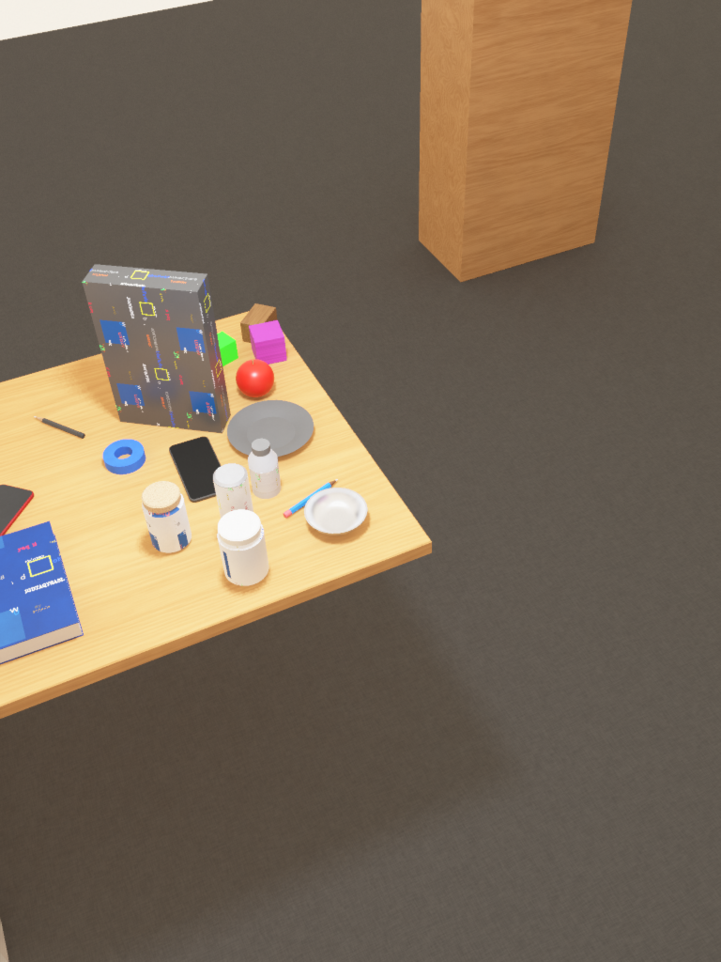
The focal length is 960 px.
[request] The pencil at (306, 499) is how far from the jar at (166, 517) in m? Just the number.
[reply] 0.24
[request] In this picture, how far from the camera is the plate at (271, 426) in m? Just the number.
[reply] 1.75
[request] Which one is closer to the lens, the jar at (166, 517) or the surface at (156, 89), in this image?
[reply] jar at (166, 517)
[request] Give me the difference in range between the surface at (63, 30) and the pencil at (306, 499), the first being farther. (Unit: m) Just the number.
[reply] 3.64
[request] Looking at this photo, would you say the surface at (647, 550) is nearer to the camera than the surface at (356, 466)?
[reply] no
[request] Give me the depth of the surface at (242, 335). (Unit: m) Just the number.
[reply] 1.93
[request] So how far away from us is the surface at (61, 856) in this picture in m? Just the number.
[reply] 1.94
